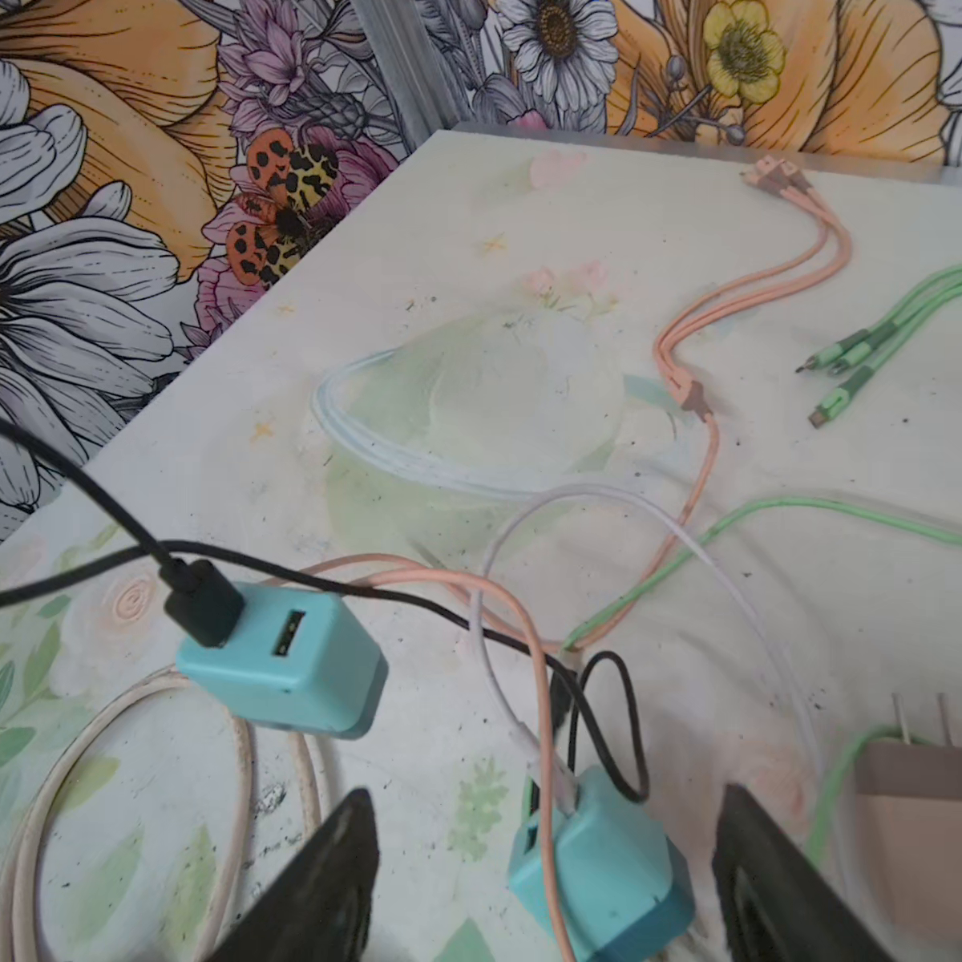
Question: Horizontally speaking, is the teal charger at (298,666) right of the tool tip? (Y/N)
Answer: N

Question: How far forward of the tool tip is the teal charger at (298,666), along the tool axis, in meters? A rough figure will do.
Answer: 0.04 meters

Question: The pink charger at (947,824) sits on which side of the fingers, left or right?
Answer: right

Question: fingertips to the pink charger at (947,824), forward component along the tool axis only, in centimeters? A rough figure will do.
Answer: 4 centimeters

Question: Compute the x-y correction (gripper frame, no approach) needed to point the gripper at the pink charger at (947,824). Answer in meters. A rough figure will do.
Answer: right: 0.12 meters, down: 0.05 meters

